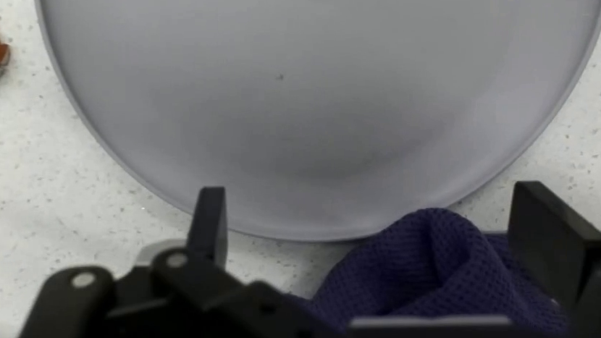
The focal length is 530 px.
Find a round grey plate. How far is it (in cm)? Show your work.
Pixel: (320, 44)
Edge pixels: (56, 66), (583, 66)
Size in the image = 583 − 56 = 527 px
True size ≈ 25.9 cm
Distance from the camera = focal length × true size ÷ size in the image = 530 × 25.9 ÷ 527 = 26.0 cm
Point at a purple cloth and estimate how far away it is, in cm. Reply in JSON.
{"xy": [429, 270], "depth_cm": 27.9}
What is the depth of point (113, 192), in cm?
30.5
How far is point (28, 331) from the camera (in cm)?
9.1
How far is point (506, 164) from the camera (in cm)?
28.4
